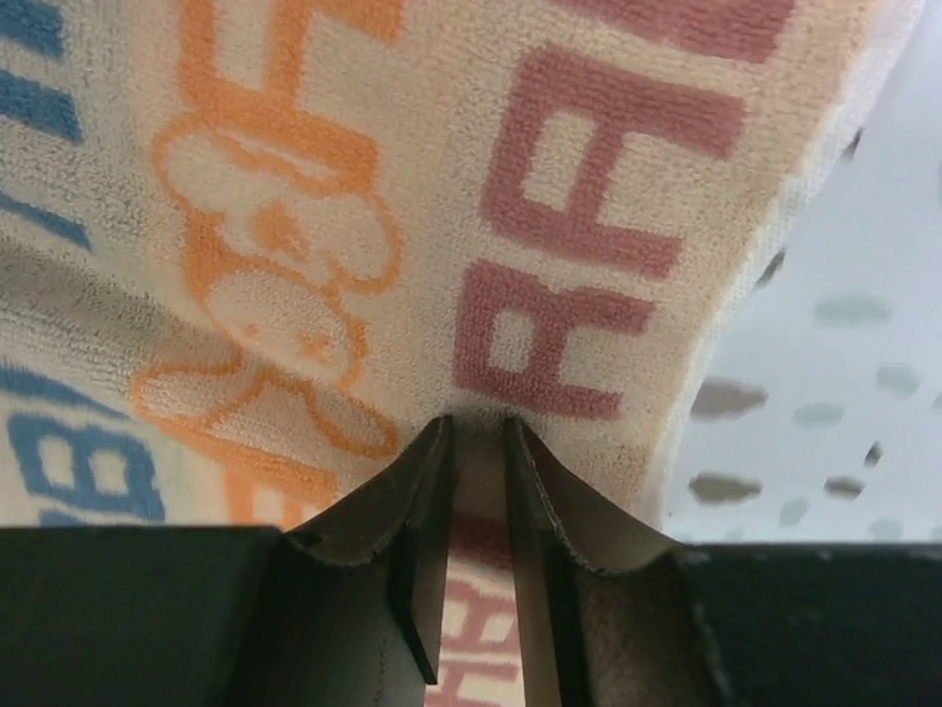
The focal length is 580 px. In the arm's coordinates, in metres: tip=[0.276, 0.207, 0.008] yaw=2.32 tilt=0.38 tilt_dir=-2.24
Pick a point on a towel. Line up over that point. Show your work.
Towel: at (305, 229)
Where the gripper would land: (478, 426)
Offset right in the image: about -0.037 m
Offset up in the image: about 0.052 m
Image right, in the arm's axes = (cos(yaw), sin(yaw)) = (cos(2.32), sin(2.32)) = (-0.681, 0.732)
Image up, in the arm's axes = (-sin(yaw), cos(yaw)) = (-0.732, -0.681)
Move = offset right * image right + offset up * image up = -0.037 * (-0.681, 0.732) + 0.052 * (-0.732, -0.681) = (-0.013, -0.062) m
Target = tip + move = (0.276, 0.207) + (-0.013, -0.062) = (0.263, 0.145) m
Length of the move = sqrt((-0.013)^2 + (-0.062)^2) = 0.063 m
Lined up to begin with (within 0.02 m)? 0.063 >= 0.02, so no
